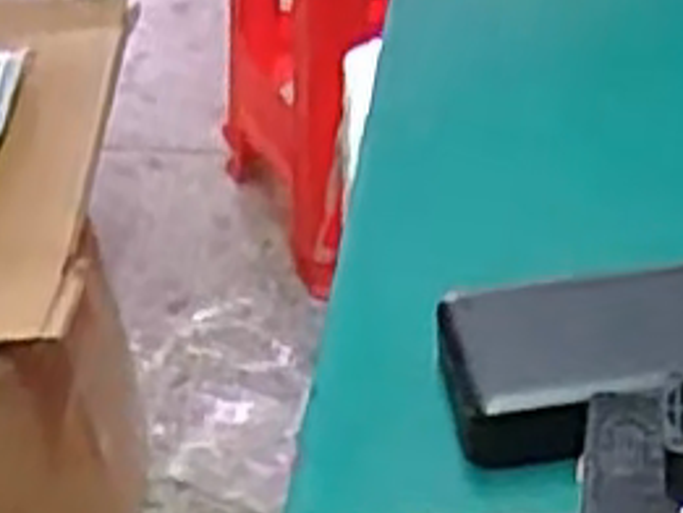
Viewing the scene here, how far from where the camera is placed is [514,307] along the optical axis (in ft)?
1.846

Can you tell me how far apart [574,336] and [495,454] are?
0.053m

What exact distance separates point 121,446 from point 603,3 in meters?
0.772

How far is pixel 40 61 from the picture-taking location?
153.3 centimetres

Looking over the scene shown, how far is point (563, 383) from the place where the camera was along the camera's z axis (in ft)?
1.740

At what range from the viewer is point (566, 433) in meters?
0.523

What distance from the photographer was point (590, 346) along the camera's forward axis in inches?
21.26

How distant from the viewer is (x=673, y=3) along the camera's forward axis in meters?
0.900

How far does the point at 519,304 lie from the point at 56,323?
0.784 metres

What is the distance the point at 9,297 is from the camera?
1.314m

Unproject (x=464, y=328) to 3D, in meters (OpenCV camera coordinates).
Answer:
(0.043, 0.025, 0.554)

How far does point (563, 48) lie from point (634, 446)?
0.430 meters

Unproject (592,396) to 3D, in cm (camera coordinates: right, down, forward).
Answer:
(8.3, 4.6, 51.9)

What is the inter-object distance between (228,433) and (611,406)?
1.160 metres

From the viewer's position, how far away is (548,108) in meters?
0.814

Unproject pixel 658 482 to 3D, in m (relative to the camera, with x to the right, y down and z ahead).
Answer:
(0.096, 0.068, 0.470)

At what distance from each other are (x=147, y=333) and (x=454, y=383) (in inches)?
51.26

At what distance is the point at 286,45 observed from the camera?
1997mm
